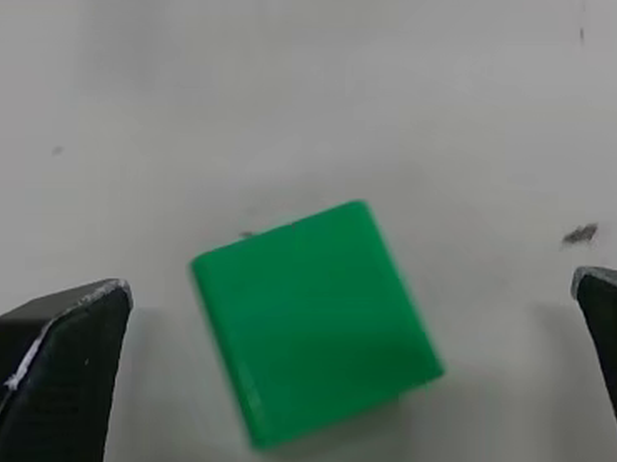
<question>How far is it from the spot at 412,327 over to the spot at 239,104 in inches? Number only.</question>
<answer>2.2</answer>
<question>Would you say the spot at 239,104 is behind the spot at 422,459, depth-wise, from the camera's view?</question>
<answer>Yes</answer>
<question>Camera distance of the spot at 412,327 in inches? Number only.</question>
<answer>3.8</answer>
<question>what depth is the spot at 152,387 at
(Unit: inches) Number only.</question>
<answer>4.0</answer>
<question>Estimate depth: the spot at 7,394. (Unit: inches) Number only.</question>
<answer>2.4</answer>
